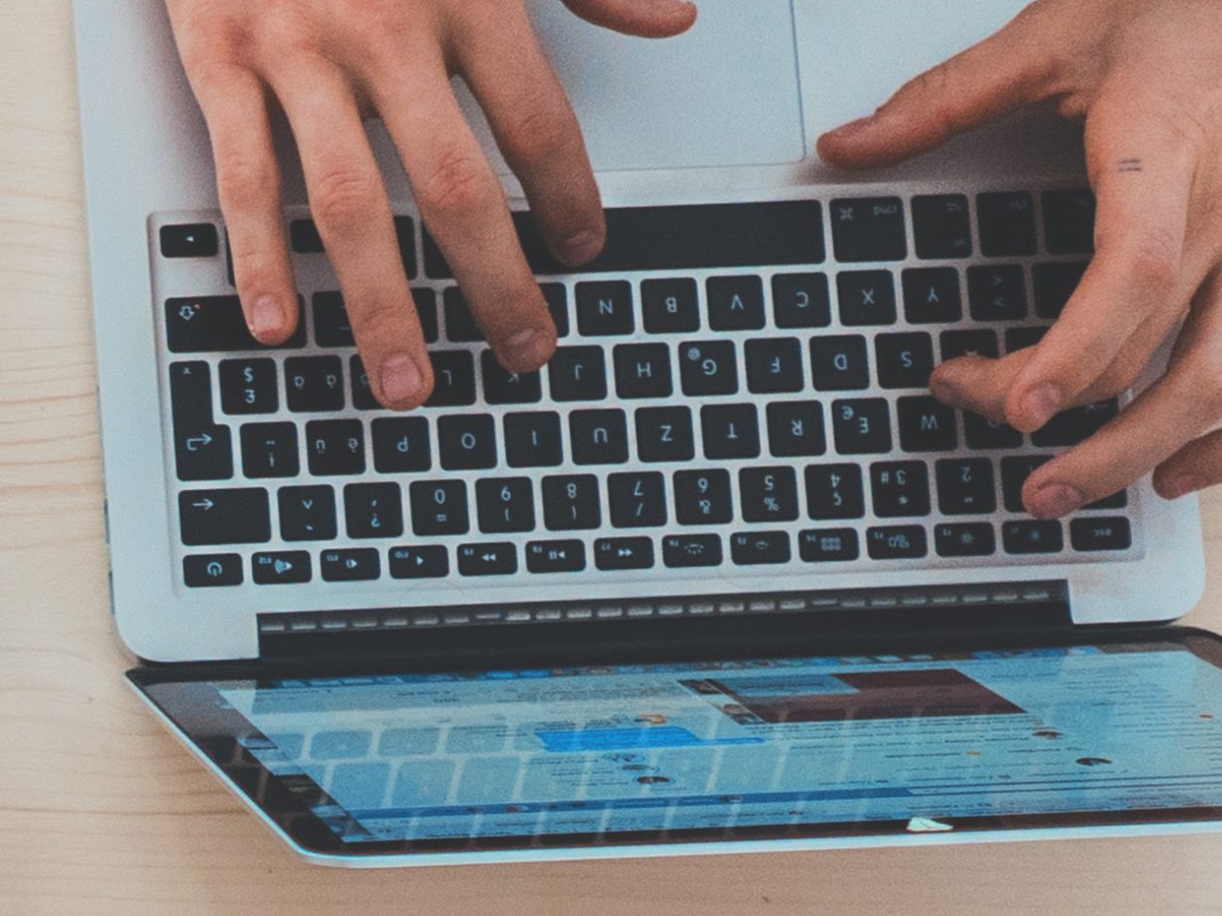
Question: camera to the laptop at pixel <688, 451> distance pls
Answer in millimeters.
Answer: Around 706 millimeters.

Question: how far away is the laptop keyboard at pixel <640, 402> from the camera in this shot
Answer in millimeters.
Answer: Around 706 millimeters.

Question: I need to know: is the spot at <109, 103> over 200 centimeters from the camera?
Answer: No.

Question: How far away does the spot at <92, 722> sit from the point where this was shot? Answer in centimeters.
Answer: Around 70.1 centimeters.

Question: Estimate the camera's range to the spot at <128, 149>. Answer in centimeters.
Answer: Around 70.9 centimeters.

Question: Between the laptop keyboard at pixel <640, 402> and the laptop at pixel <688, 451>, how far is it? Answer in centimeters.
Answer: Around 1.8 centimeters.

